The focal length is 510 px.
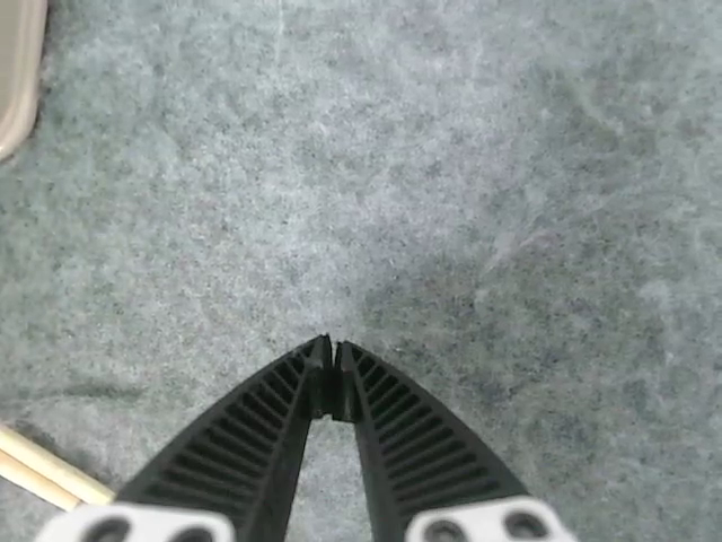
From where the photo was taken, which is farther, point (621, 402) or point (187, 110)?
point (187, 110)

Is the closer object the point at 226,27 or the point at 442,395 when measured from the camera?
the point at 442,395

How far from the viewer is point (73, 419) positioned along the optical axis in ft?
0.505

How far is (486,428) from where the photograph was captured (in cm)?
14.1

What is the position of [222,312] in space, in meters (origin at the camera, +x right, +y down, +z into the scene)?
(-0.045, 0.012, 0.154)

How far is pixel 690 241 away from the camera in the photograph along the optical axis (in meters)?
0.139

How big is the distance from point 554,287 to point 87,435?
144 mm

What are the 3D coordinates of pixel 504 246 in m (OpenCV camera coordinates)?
(0.038, -0.007, 0.145)

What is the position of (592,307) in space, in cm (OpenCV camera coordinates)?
(6.1, 1.0, 14.0)

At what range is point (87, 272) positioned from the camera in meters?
0.160

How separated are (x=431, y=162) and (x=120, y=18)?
4.50 inches

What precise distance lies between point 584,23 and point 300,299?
117 mm

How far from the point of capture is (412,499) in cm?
7.9

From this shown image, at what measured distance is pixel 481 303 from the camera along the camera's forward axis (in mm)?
144

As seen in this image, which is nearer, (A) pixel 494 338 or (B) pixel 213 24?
(A) pixel 494 338

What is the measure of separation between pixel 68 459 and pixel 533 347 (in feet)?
0.461

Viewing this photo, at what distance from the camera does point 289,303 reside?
0.152 metres

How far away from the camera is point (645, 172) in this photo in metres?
0.143

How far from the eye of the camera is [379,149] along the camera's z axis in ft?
0.504

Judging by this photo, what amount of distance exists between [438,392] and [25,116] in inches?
6.11

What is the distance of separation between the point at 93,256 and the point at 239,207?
4.9 centimetres
